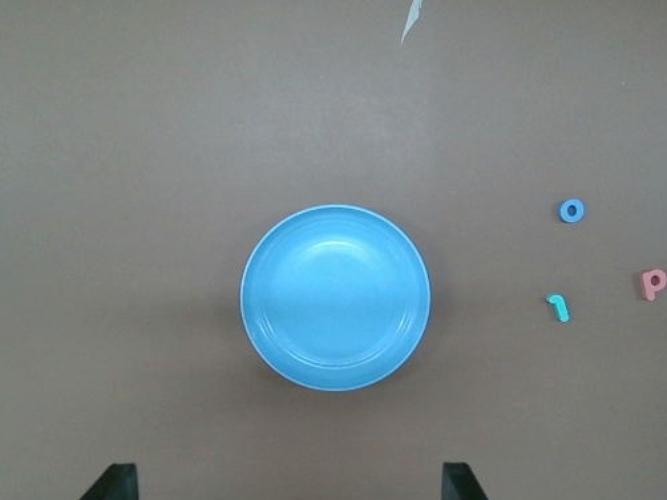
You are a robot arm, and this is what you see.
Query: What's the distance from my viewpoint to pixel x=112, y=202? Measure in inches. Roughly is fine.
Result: 21 in.
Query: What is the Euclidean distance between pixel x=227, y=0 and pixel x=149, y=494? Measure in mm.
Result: 547 mm.
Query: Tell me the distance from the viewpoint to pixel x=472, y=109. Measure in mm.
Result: 542 mm.
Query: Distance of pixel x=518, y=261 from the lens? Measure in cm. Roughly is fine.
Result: 56 cm.
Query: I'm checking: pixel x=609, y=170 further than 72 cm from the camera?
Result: No.
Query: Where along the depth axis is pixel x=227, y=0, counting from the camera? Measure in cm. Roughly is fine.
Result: 53 cm.
